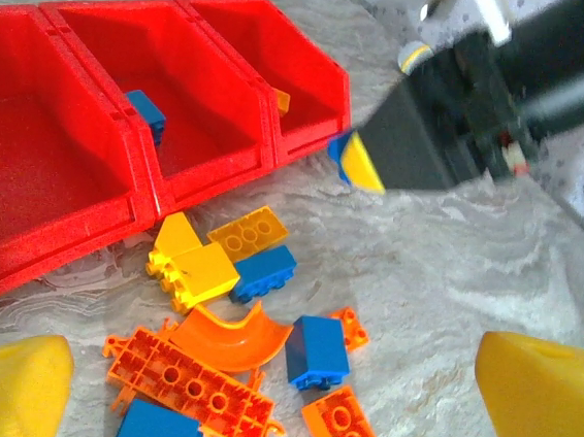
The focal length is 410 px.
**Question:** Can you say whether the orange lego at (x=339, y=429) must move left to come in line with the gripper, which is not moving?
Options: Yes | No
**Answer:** Yes

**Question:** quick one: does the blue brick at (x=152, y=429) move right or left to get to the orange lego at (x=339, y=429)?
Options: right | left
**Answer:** right

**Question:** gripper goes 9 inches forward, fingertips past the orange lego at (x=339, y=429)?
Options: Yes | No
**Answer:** Yes

